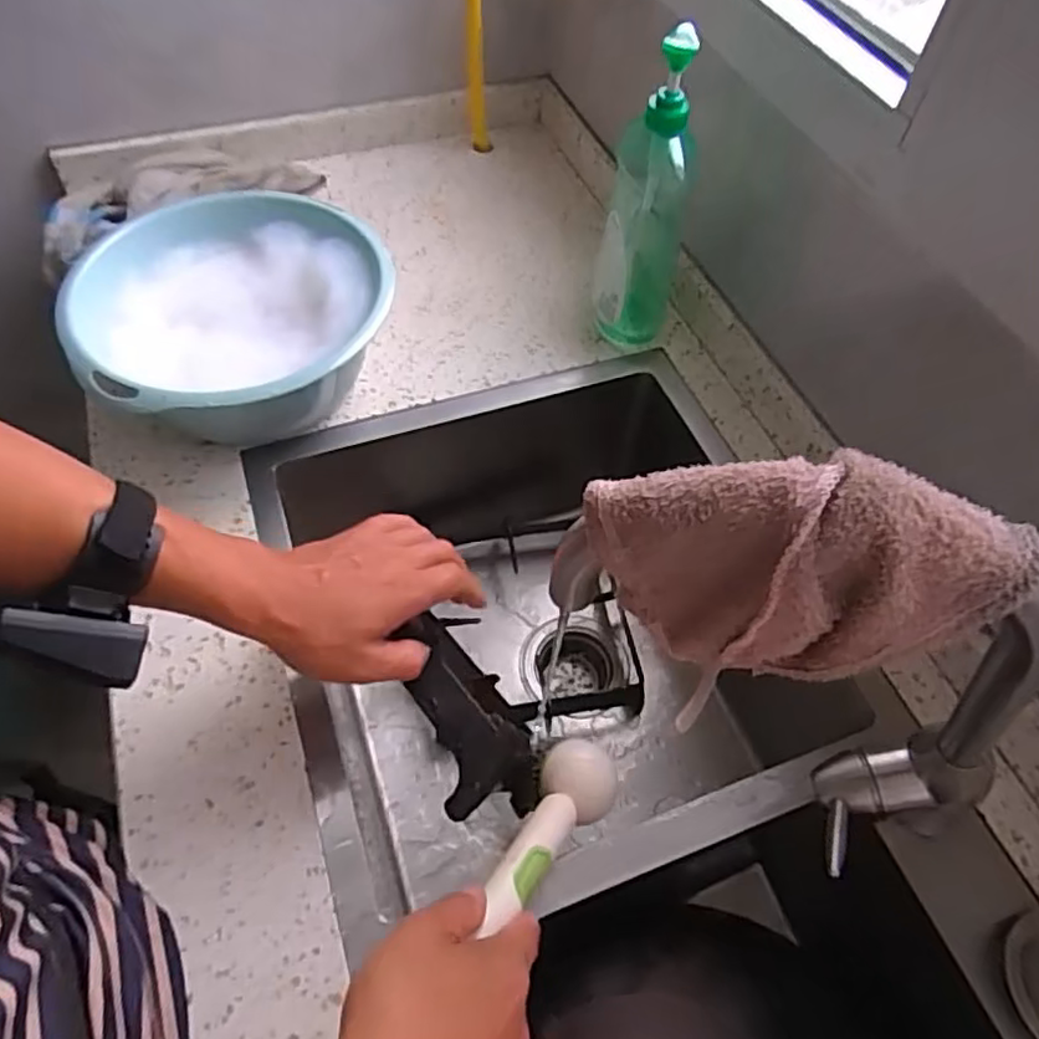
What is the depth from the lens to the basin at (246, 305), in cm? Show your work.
Edges: (53, 307), (391, 307)
True size across the view ≈ 30.6 cm
Size in pixels = 391 − 53 = 338 px
Focal length ≈ 760 px
Depth = focal length × true size / size in pixels = 760 × 30.6 / 338 = 68.8 cm
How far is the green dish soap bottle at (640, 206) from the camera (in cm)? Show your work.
Edges: (681, 21), (623, 351)
True size across the view ≈ 30.7 cm
Size in pixels = √((681 − 623)² + (351 − 21)²) = 335 px
Depth = focal length × true size / size in pixels = 760 × 30.7 / 335 = 69.6 cm
